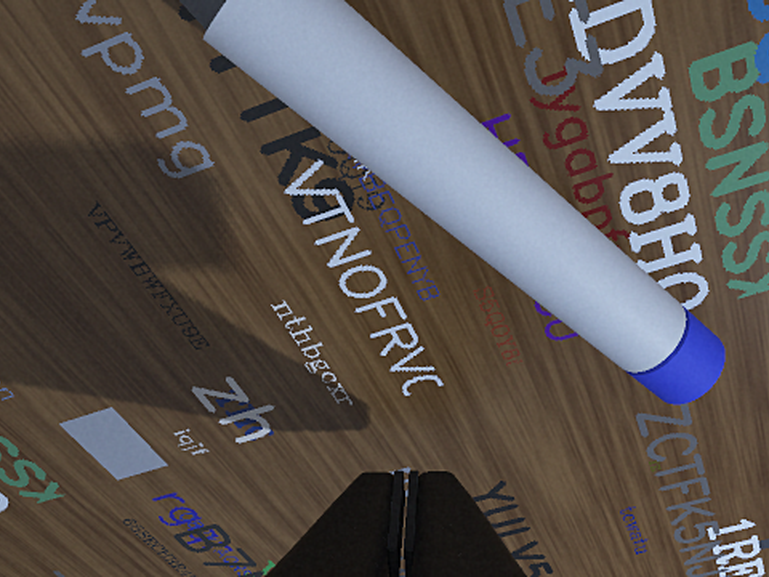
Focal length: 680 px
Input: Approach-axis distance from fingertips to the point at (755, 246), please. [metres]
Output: 0.009 metres
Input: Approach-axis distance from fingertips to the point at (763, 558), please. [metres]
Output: 0.013 metres
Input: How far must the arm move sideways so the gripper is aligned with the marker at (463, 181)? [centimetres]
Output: Right 1.2 centimetres
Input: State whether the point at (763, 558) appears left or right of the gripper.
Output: Right
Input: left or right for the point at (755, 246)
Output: Right
